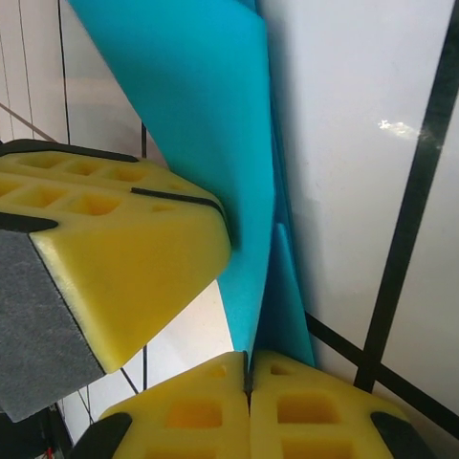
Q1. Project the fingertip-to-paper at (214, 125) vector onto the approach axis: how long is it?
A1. About 22 millimeters

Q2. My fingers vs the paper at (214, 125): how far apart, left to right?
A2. Left 8 millimeters

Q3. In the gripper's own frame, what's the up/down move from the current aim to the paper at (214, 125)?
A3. Up 55 millimeters

